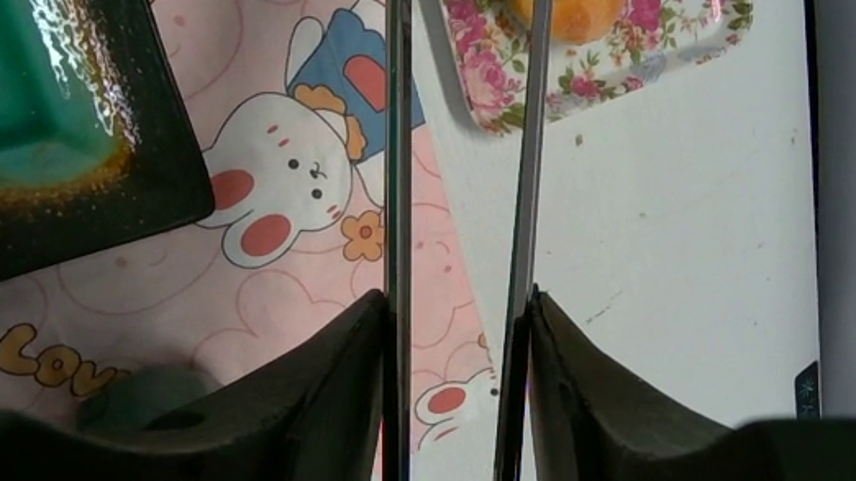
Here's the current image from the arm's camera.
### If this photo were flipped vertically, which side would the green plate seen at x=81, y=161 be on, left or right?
left

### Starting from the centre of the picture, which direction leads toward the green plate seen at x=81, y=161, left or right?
left

